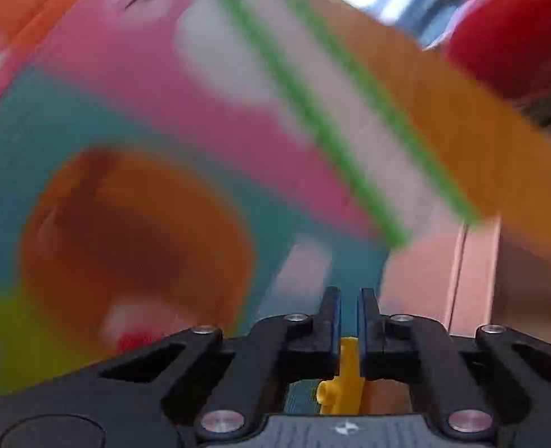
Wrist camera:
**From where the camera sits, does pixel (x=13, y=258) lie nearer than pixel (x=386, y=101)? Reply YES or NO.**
YES

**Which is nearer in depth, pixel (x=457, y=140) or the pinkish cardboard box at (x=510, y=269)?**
pinkish cardboard box at (x=510, y=269)

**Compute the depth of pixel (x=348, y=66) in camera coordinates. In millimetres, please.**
196

